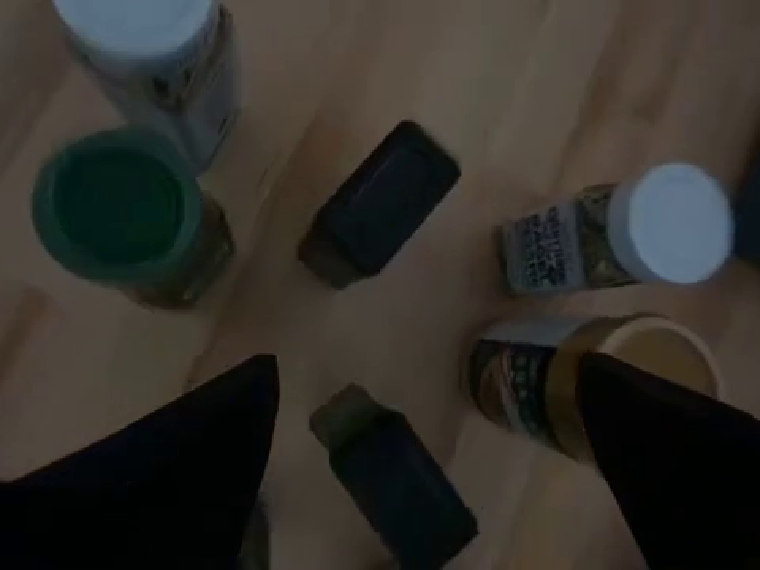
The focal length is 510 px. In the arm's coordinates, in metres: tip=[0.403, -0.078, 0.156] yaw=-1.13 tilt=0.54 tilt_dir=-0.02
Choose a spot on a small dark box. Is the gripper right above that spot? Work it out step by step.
Small dark box: at (377, 208)
Going straight down, the gripper lands at: (327, 366)
Offset right in the image ≈ 0.005 m
Offset up in the image ≈ 0.057 m
Image right, in the arm's axes = (cos(yaw), sin(yaw)) = (cos(-1.13), sin(-1.13)) = (0.427, -0.904)
Image up, in the arm's axes = (-sin(yaw), cos(yaw)) = (0.904, 0.427)
Move = offset right · image right + offset up · image up = 0.005 · (0.427, -0.904) + 0.057 · (0.904, 0.427) = (0.054, 0.020) m
New position = tip + move = (0.403, -0.078) + (0.054, 0.020) = (0.457, -0.058) m
Distance to move = √(0.054² + 0.020²) = 0.058 m
Lined up (within 0.02 m)? 0.058 ≥ 0.02, so no
